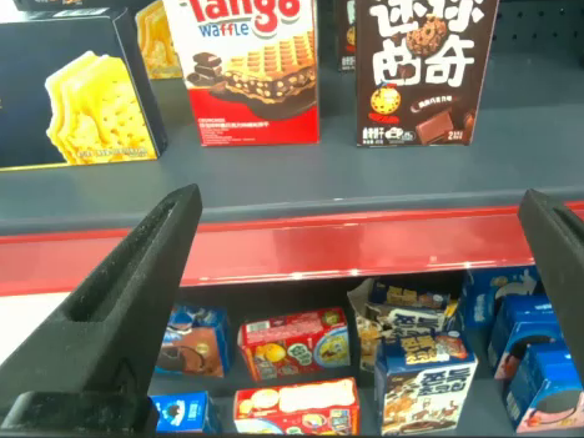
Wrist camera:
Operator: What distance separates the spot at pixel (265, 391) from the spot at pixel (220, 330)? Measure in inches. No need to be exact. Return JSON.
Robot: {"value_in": 4}
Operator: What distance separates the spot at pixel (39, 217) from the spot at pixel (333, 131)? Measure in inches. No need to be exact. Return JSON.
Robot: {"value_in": 9}
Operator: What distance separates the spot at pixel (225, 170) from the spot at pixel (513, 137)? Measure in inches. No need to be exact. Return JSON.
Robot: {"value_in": 9}
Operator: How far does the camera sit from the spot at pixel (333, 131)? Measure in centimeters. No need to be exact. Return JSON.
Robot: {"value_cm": 33}
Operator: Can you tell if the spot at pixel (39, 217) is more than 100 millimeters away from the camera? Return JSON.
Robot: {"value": true}
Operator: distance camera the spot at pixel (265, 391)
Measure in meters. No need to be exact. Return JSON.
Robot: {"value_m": 0.49}
